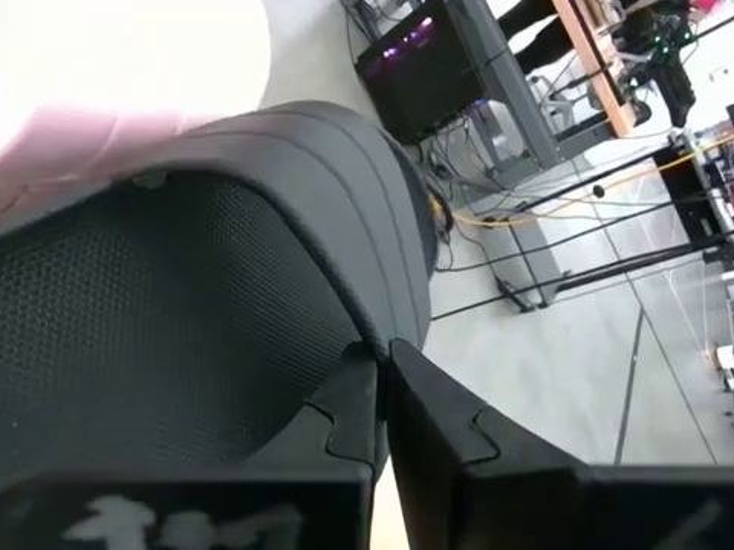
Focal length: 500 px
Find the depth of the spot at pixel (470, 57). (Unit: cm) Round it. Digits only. 204
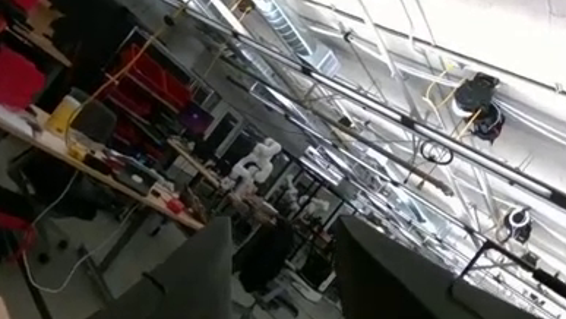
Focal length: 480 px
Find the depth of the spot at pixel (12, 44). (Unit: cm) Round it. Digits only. 212
